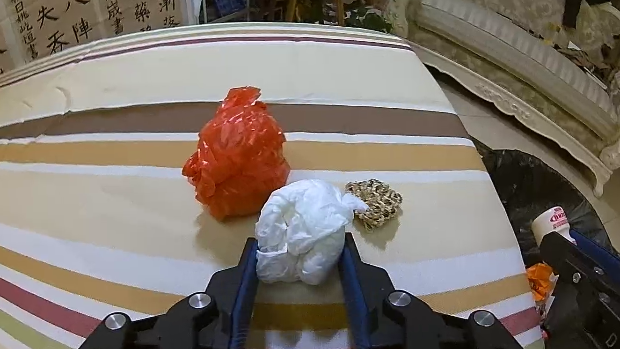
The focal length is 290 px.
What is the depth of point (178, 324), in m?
0.065
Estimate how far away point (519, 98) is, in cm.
110.7
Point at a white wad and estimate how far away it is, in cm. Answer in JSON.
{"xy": [301, 237], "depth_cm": 10.3}
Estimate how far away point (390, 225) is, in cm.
14.3
